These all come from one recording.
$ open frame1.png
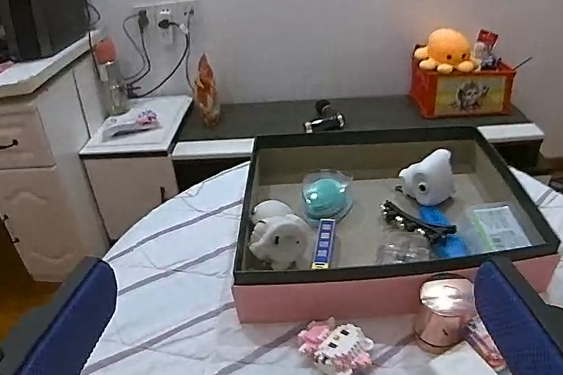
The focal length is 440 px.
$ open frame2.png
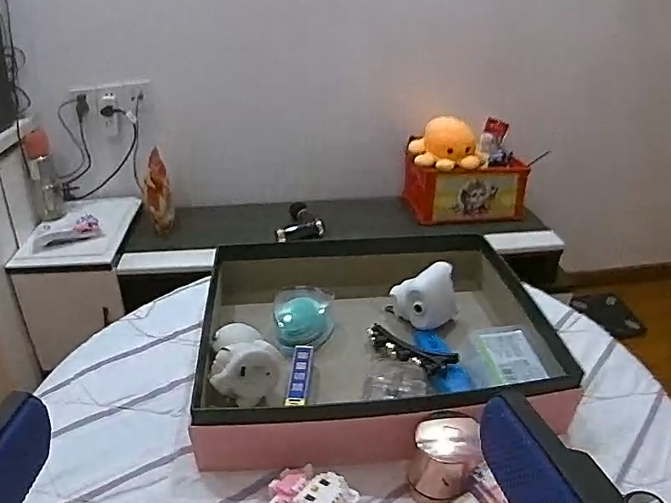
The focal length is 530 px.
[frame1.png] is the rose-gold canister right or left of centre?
Right

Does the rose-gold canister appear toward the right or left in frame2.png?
Right

